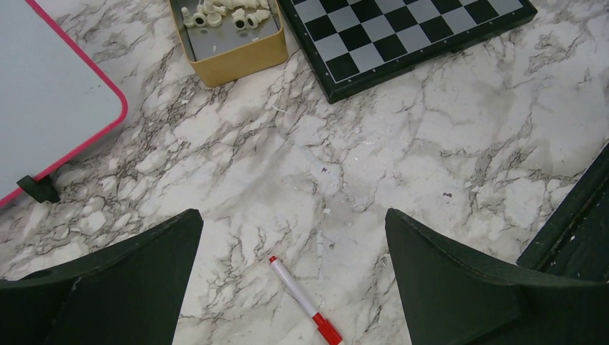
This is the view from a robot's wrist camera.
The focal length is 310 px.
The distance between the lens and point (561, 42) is 382 mm.
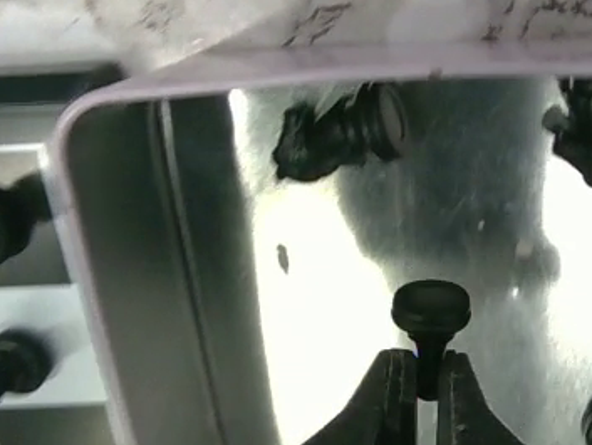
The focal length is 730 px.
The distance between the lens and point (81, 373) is 189 mm.
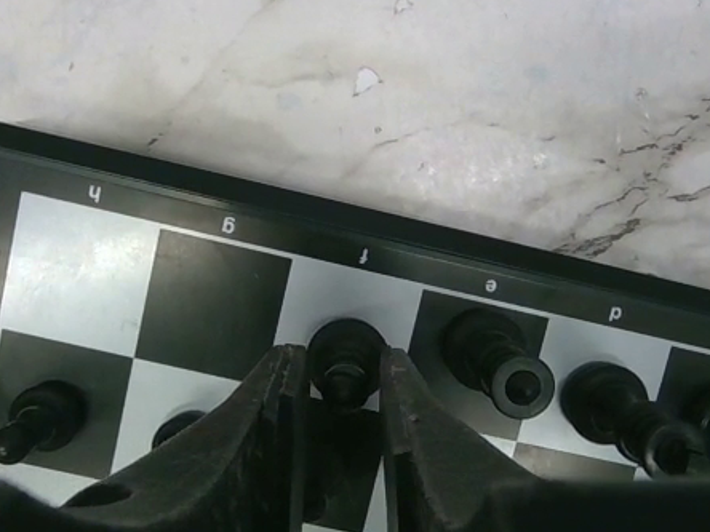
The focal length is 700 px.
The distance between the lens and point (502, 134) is 179 mm.
